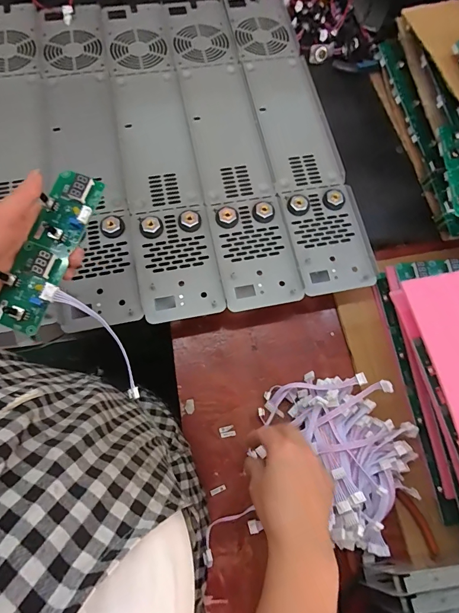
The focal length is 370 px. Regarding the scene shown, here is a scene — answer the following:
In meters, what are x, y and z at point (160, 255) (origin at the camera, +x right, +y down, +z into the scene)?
(-0.089, -0.065, 0.475)

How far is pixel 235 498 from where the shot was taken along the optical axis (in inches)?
16.94

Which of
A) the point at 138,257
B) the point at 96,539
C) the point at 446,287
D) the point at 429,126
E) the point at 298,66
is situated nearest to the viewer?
the point at 96,539

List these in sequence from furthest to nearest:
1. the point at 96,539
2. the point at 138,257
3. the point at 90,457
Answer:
the point at 138,257, the point at 90,457, the point at 96,539

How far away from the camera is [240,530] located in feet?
1.39

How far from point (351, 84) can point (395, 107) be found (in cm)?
8.3

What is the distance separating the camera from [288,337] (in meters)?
0.50

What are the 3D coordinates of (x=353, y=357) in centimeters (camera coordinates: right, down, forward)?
(16.3, 6.8, 48.7)

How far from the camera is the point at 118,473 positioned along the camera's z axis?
0.20 meters

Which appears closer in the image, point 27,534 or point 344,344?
point 27,534

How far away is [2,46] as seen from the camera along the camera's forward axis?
22.88 inches

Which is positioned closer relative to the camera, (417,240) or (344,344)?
(344,344)

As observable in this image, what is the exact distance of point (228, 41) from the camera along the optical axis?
60.2 centimetres

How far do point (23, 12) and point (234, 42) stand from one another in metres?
0.34

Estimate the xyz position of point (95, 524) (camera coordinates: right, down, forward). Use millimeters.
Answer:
(-64, 104, 172)

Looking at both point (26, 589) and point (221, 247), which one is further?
point (221, 247)

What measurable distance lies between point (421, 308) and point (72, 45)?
25.14 inches

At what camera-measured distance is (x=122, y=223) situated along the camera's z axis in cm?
48.8

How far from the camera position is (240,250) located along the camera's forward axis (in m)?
0.49

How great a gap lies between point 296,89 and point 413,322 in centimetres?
39.4

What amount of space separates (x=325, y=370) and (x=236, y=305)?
5.82 inches

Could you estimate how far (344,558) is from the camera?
415mm

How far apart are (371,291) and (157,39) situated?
519 mm
